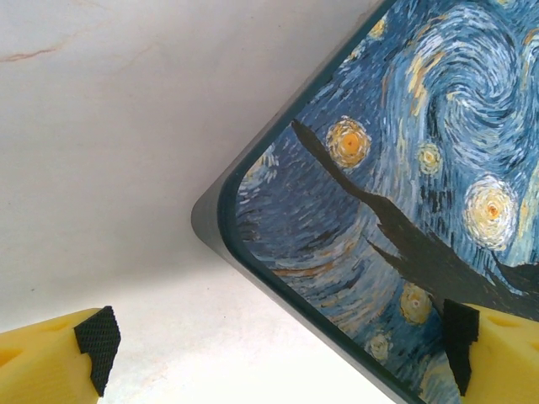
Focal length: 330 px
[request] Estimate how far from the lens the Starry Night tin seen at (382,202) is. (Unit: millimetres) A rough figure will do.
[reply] 85 millimeters
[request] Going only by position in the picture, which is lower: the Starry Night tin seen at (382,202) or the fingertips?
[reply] the fingertips
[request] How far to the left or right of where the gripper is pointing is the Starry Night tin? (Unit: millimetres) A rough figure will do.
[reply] right by 27 millimeters
